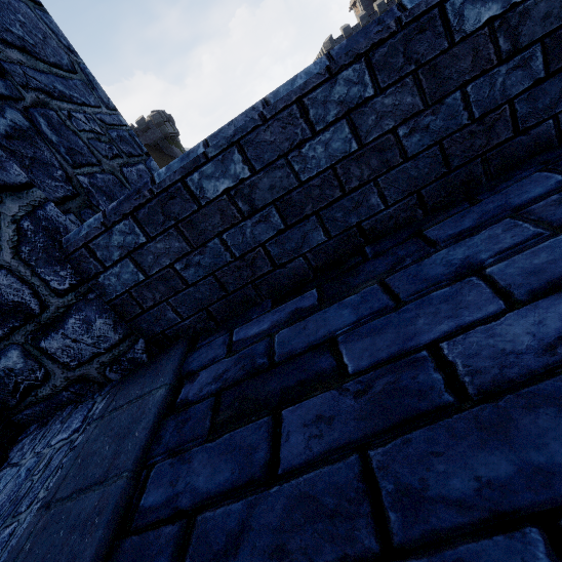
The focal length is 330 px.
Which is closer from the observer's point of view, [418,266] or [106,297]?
[418,266]

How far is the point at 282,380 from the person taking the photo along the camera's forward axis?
4.75 feet

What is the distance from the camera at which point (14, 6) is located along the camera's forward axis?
3.45 metres

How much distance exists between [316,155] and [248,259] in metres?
0.73

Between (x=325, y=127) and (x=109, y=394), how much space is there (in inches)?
86.2

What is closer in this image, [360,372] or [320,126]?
[360,372]

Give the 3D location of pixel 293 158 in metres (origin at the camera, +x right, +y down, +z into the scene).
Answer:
(0.07, -0.68, 1.85)

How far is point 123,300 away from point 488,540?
2.20 metres

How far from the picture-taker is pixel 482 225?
1578 millimetres

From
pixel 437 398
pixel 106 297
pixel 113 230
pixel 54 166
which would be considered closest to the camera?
pixel 437 398

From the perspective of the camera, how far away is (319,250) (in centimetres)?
208

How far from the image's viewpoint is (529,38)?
164cm

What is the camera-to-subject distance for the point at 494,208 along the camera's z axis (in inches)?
65.0

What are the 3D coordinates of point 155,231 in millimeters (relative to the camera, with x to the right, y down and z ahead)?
(-770, -301, 2018)

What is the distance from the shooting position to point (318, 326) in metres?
1.61

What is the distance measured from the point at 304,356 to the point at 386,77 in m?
1.45

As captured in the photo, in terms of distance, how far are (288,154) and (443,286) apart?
1071mm

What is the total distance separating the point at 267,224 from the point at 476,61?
4.34ft

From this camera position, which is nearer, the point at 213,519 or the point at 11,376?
the point at 213,519

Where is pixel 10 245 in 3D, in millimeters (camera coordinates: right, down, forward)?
(-1606, -207, 1950)

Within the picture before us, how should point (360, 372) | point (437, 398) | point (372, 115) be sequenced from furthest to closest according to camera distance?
point (372, 115)
point (360, 372)
point (437, 398)

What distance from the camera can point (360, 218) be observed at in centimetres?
199

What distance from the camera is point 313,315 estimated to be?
1720 millimetres
